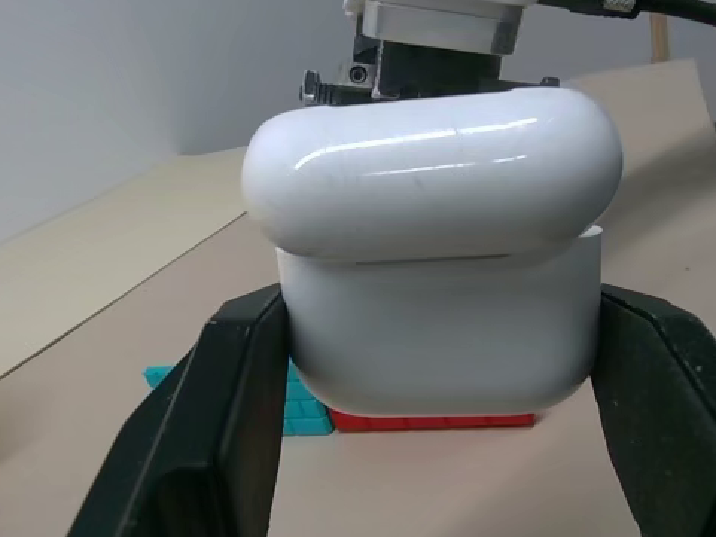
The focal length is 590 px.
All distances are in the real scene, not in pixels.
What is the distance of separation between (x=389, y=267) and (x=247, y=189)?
2.2 centimetres

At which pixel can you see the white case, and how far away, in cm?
(435,256), 7.9 cm

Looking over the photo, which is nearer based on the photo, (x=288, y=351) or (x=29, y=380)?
(x=288, y=351)

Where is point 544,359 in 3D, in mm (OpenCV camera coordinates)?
(27, 13, 84)

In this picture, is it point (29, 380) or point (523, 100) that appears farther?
point (29, 380)

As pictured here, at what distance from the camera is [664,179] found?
320 mm

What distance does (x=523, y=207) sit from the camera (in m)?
0.072

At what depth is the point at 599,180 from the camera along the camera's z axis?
2.85 inches

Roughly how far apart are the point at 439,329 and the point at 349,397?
0.018 m

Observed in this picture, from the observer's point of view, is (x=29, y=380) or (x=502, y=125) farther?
(x=29, y=380)

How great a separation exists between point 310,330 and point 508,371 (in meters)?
0.030

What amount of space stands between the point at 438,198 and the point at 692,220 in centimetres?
24.2

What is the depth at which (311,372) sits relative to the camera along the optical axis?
0.297 feet

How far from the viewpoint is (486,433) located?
0.618 ft

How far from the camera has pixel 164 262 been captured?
47.7 cm

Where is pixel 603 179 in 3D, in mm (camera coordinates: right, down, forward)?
(31, -11, 73)

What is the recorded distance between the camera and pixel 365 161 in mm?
74

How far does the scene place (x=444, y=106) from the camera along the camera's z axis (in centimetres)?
7.8
